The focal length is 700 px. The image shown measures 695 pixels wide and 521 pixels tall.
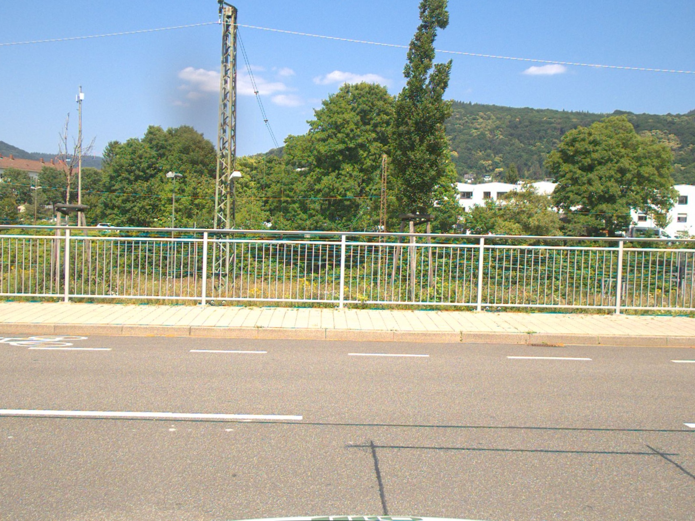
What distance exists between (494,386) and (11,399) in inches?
167

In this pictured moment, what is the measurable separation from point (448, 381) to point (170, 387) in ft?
8.51

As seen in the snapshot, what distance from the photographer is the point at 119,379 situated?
6.48 meters

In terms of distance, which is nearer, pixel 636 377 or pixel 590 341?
pixel 636 377

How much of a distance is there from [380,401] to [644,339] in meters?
6.08

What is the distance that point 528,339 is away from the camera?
9.96 meters

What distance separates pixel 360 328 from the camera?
33.9 feet

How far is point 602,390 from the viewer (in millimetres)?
6580

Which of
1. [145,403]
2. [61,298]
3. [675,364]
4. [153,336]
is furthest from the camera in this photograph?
[61,298]

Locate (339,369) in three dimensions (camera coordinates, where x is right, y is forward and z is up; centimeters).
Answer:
(-8, 730, -108)

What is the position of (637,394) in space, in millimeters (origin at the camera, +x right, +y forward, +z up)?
(2604, 6374, -1143)

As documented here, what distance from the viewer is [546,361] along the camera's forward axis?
811 cm

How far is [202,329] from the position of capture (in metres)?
10.3

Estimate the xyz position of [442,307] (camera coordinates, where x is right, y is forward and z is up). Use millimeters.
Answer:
(1629, 12128, -771)

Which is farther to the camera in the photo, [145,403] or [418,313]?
[418,313]

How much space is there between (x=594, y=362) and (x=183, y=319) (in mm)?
5760

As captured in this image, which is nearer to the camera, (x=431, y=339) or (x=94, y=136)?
(x=431, y=339)

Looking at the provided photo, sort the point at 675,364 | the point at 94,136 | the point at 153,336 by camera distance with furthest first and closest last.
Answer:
the point at 94,136 > the point at 153,336 > the point at 675,364

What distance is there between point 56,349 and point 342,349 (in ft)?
11.1

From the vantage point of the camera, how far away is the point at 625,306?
12812 millimetres

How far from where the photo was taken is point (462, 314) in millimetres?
11440

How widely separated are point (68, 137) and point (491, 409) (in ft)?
37.3

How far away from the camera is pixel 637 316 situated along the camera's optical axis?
11481 mm
